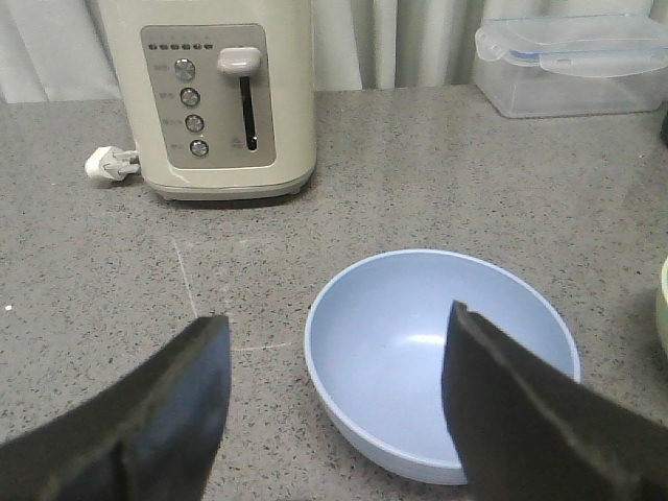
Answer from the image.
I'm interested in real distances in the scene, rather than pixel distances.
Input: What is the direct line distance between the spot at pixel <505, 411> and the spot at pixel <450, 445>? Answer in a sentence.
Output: A straight line from the spot at pixel <505, 411> to the spot at pixel <450, 445> would be 205 mm long.
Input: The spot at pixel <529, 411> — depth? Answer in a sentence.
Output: The spot at pixel <529, 411> is at a depth of 78 mm.
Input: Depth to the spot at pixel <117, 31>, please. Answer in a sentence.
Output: The depth at the spot at pixel <117, 31> is 350 mm.
